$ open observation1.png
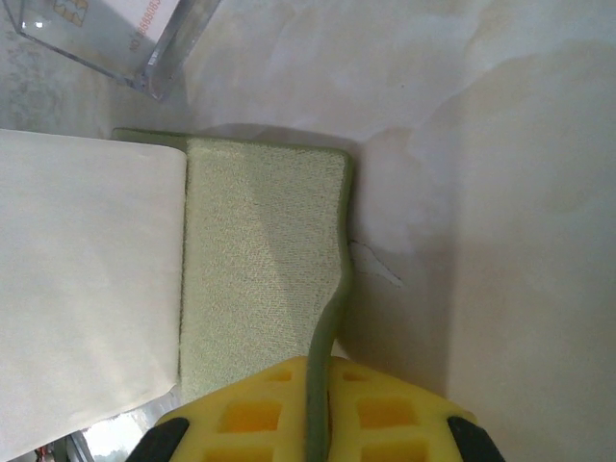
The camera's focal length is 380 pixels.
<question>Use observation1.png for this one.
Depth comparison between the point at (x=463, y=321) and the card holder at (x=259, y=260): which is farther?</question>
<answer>The card holder at (x=259, y=260).</answer>
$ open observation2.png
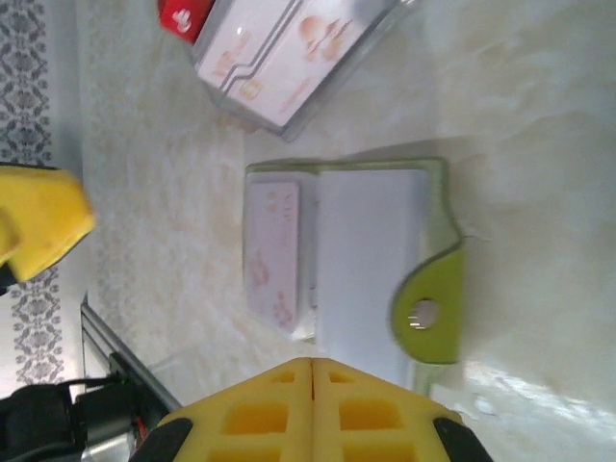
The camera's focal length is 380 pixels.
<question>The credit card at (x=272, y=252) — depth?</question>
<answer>About 22.9 cm.</answer>
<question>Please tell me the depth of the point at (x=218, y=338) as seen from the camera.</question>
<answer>About 31.6 cm.</answer>
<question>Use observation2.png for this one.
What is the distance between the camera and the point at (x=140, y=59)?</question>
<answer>About 40.7 cm.</answer>
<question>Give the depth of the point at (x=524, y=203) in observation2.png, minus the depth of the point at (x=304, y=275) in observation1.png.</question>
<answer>3.8 cm.</answer>
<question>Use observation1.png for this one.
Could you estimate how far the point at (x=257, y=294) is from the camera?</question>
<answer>About 11.3 cm.</answer>
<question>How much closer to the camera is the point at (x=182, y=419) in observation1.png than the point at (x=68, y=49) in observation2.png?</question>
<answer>58.9 cm.</answer>
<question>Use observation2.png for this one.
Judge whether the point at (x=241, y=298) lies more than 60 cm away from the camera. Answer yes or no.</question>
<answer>No.</answer>
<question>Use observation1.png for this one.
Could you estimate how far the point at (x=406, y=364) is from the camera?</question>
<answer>About 8.3 cm.</answer>
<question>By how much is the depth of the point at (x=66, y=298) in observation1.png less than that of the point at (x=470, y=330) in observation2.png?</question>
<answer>4.5 cm.</answer>
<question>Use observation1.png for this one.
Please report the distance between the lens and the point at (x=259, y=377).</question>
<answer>About 7.9 cm.</answer>
